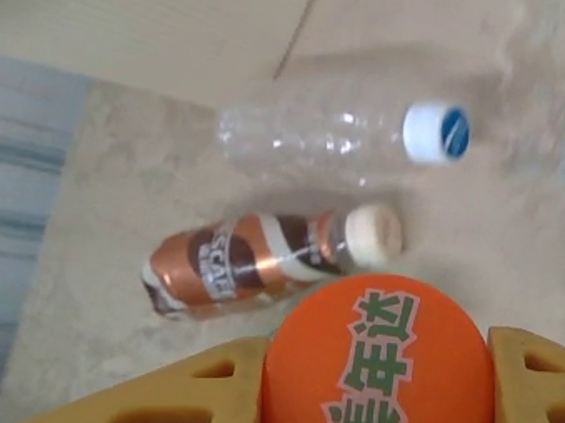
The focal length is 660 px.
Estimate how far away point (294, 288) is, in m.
0.368
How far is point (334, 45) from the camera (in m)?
0.441
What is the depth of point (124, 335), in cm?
51.4
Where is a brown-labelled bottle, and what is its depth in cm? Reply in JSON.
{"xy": [240, 263], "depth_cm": 36.4}
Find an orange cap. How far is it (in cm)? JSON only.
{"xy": [377, 392], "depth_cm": 7.8}
